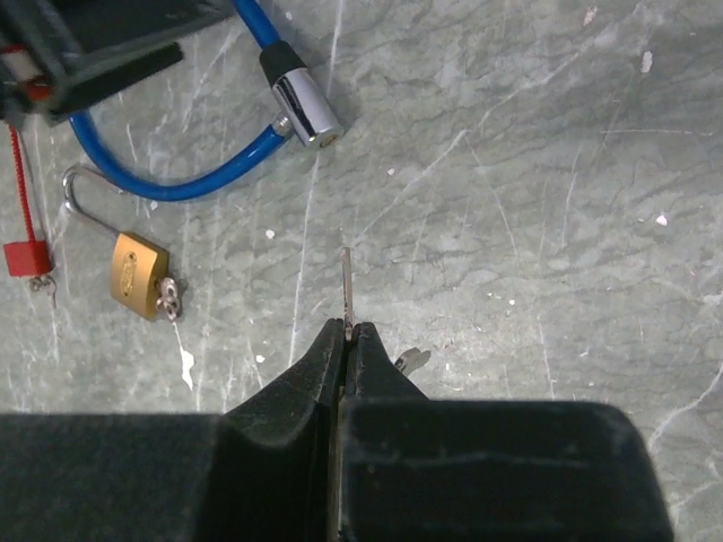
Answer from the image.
Q: Is the surface at x=585, y=220 nearer to the point the photo was taken from than the surface at x=362, y=226?
A: Yes
Q: Is the surface at x=10, y=215 at less than 20 cm from the camera?
A: No
Q: How far is the surface at x=643, y=421 from me, looking through this camera?
A: About 23.8 cm
